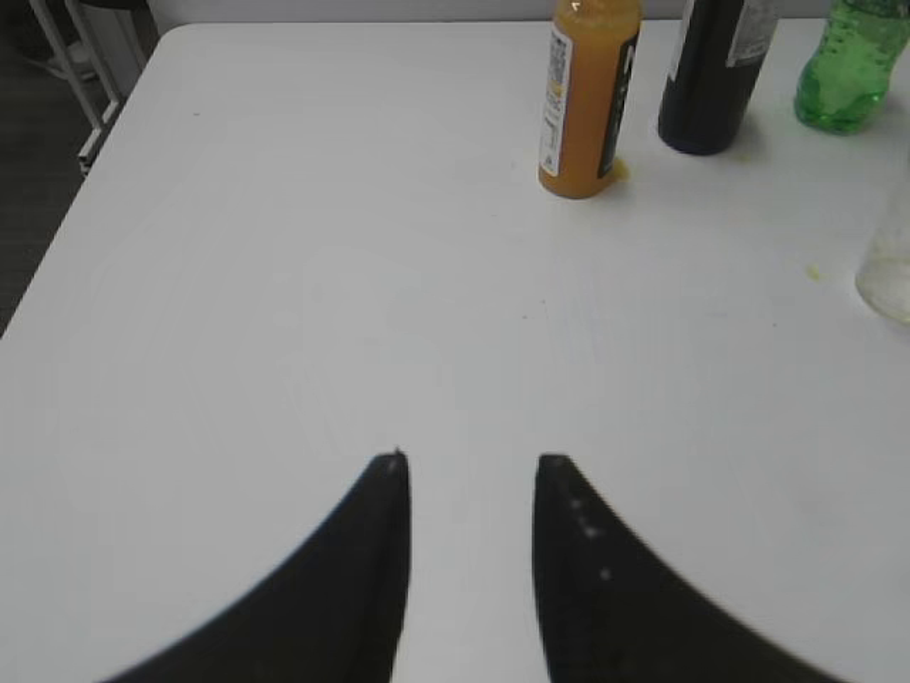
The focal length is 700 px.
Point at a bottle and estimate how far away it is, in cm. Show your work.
Position in the image: (595, 32)
Opposite edges: (546, 90), (624, 102)
Size in pixels = sqrt((624 - 546)**2 + (102 - 90)**2) = 79 px
Real size ~ 4.5 cm
Depth = focal length * real size / size in pixels = 700 * 4.5 / 79 = 39.9 cm
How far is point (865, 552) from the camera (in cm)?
30.2
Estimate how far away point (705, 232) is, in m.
0.429
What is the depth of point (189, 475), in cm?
32.4
